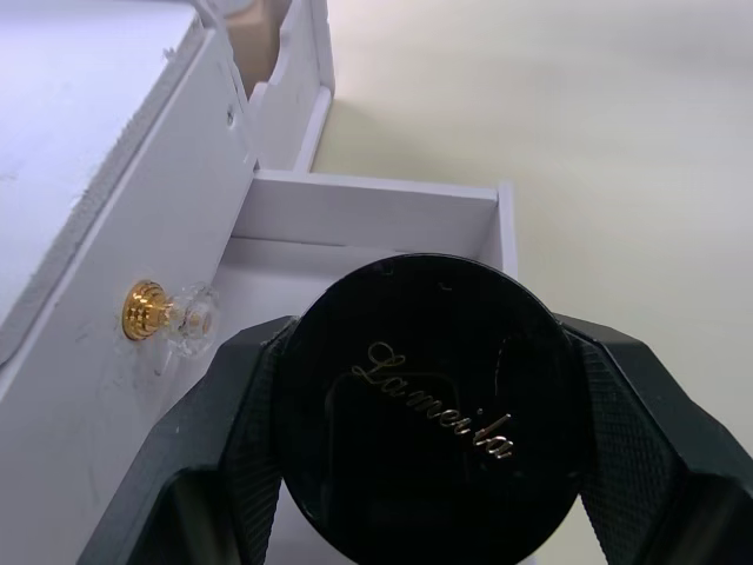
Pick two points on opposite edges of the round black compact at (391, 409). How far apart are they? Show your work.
Actual span ≈ 5.0 cm
Opposite edges: (273, 409), (587, 409)
Span in the image = 587 − 273 = 314 px
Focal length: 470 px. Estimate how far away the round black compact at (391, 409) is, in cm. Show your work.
Depth = focal length × actual span ÷ span in the image = 470 × 5.0 ÷ 314 = 7.5 cm
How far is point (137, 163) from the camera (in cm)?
10.0
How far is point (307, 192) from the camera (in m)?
0.168
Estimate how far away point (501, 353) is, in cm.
7.6
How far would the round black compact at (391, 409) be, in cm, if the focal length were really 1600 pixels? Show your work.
Depth = focal length × actual span ÷ span in the image = 1600 × 5.0 ÷ 314 = 25.5 cm
